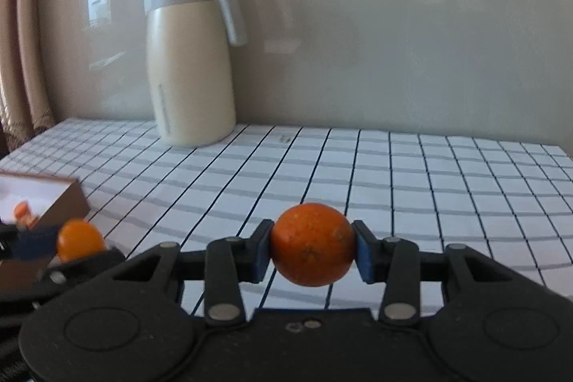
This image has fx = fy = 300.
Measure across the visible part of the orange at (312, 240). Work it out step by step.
Physical span ≈ 3.7 cm
Edges: (312, 203), (312, 286)
Span in pixels = 286 − 203 = 83 px
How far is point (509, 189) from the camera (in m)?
0.31
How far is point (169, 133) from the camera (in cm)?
41.9
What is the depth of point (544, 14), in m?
0.33
